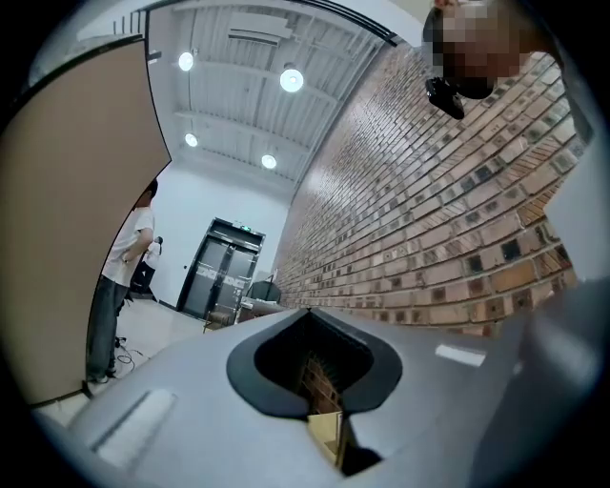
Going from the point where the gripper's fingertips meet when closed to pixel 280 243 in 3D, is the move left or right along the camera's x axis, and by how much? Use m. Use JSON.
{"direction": "left", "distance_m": 0.770}

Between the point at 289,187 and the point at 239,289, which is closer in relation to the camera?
the point at 239,289

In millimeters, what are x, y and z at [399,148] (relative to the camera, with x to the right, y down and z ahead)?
(522, -522, 633)

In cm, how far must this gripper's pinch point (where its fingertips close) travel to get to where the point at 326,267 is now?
95.6

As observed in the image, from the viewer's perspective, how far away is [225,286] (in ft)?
12.57

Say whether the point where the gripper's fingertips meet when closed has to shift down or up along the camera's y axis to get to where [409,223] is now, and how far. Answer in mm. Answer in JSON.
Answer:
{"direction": "up", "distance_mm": 126}

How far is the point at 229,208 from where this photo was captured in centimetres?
451.1

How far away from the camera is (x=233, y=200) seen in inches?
183.41

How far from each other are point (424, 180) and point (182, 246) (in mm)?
5287

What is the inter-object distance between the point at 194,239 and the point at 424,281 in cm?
513.3

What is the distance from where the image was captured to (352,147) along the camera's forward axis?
133.0cm

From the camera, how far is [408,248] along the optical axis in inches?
18.47

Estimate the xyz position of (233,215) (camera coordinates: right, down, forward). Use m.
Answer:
(-2.420, -0.874, 4.503)

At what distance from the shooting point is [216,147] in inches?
176.83

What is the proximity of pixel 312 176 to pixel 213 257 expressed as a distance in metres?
3.67

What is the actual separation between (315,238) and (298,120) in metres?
4.19

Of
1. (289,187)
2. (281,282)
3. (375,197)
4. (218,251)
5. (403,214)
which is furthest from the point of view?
(289,187)

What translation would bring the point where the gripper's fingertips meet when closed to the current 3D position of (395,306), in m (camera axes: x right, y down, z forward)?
(0.308, 0.177, 0.328)

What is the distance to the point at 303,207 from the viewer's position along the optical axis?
2725 millimetres

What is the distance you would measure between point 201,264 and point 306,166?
458.0cm

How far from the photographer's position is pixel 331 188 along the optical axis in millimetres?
1542

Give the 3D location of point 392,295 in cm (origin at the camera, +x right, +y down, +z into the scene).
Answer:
(31.8, 20.1, 46.7)

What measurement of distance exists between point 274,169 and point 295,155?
111.6 cm

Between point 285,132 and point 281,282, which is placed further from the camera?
point 285,132

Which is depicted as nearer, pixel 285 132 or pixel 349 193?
pixel 349 193

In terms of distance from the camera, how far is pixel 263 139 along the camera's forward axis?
13.795 feet

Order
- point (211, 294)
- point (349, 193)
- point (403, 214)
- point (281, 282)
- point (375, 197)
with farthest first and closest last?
point (211, 294)
point (281, 282)
point (349, 193)
point (375, 197)
point (403, 214)
